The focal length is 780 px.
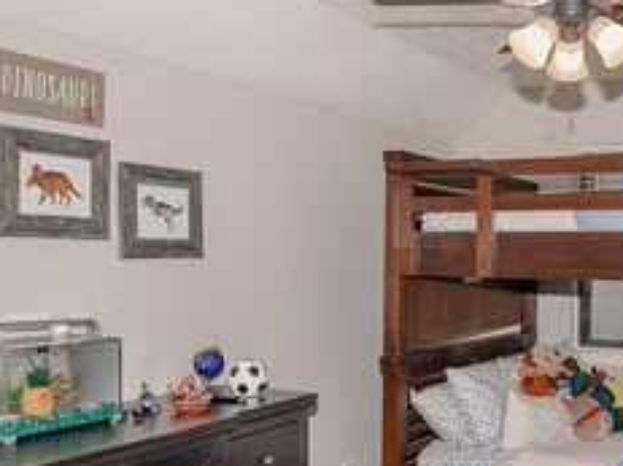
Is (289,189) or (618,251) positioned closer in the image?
(618,251)

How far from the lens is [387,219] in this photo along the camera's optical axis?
11.8ft

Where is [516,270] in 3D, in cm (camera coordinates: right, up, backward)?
(88, -16, -319)

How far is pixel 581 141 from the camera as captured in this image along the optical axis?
15.4ft

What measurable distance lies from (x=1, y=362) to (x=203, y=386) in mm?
726

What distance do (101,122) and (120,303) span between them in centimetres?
68

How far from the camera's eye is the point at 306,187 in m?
4.06

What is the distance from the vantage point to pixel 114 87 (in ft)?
10.6

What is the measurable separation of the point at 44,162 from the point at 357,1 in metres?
1.44

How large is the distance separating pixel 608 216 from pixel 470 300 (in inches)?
52.1

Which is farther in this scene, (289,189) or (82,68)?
(289,189)

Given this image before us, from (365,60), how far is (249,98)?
654 mm

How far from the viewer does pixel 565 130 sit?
187 inches

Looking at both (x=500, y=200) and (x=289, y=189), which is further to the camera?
(x=289, y=189)

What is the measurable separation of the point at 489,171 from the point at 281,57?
1.13m

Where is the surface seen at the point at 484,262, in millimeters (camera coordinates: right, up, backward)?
(753, -128, -3269)

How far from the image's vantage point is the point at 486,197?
3264mm

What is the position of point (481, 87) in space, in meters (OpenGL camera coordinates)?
(1.07, 0.90, -4.74)

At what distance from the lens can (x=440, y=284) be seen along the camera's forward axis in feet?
12.9

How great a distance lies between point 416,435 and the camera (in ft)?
12.0

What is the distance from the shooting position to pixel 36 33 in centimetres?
300
